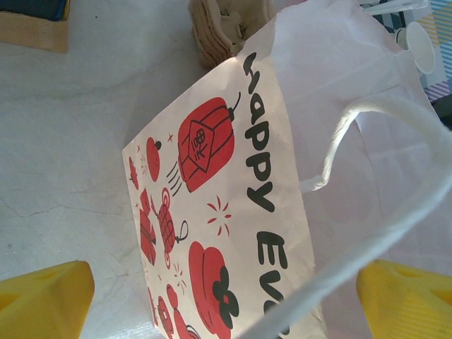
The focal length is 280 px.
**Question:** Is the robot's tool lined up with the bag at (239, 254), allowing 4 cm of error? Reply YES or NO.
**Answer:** YES

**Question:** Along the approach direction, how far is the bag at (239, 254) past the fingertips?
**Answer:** ~3.2 cm

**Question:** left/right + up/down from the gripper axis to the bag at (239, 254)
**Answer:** right 0.7 cm, down 2.1 cm

